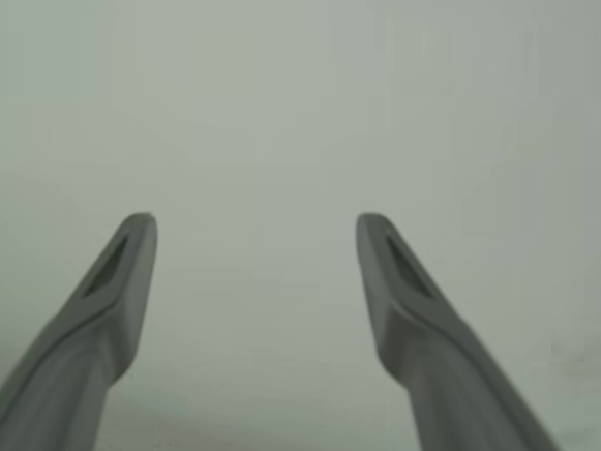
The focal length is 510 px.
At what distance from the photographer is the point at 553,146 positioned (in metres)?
0.531

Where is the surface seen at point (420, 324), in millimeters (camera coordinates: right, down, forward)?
(19, 15, 83)

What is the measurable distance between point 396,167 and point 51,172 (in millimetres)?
393

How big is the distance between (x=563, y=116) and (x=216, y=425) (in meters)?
0.513

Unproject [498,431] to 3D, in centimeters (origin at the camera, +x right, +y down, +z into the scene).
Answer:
(2.5, 2.6, 6.8)

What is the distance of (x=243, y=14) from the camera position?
0.519m

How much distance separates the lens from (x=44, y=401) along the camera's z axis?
64 mm

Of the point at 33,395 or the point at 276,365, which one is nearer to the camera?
the point at 33,395

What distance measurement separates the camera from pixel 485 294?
1.855ft

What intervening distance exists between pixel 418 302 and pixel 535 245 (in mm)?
518

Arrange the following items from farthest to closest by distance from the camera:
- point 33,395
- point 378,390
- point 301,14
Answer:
1. point 378,390
2. point 301,14
3. point 33,395

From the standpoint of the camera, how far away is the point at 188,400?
607 millimetres

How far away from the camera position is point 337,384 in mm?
594

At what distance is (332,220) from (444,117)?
158 millimetres

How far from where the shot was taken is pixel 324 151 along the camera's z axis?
1.781 feet

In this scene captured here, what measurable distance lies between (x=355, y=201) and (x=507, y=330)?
0.710ft

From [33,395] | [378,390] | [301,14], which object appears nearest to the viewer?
[33,395]

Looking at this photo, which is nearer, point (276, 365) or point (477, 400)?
point (477, 400)

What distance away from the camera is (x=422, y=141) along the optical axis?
21.12 inches

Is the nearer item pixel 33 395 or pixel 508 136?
pixel 33 395

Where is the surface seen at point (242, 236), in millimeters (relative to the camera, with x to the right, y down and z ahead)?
(-66, 11, 565)

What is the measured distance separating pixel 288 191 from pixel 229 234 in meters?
0.082

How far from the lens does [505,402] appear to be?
7.1cm
